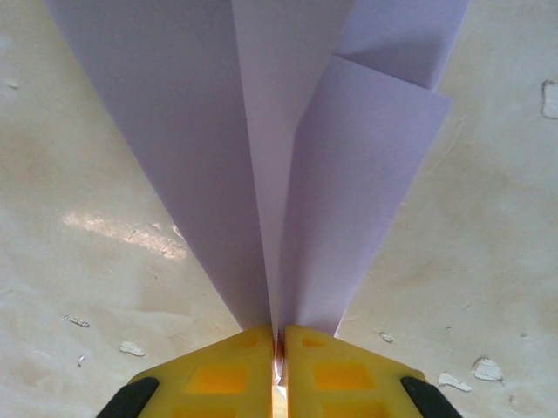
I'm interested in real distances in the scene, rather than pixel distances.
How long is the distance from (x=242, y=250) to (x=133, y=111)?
4.2 centimetres

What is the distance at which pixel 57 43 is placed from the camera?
75 millimetres

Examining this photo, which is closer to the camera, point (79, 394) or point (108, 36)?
point (108, 36)

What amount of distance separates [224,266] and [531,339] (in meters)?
0.086

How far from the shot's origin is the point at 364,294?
90mm

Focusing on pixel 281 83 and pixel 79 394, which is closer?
pixel 281 83

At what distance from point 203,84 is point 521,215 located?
8.3 cm

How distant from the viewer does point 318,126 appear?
0.259ft

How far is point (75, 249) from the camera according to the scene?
0.088 m

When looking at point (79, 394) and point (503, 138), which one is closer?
point (503, 138)

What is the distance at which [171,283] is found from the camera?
90mm

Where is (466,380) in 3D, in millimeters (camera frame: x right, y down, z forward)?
(54, 48, 97)

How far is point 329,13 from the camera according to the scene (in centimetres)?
7.3

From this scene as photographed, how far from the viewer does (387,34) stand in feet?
0.242

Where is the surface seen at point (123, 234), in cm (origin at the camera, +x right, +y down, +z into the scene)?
(-4.0, 0.6, 8.7)

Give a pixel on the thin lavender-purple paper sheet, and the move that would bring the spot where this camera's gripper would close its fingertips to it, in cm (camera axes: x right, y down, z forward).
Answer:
(174, 131), offset (-2.5, -5.4, -1.4)

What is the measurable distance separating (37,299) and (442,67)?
0.117 m

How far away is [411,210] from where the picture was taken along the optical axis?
84mm
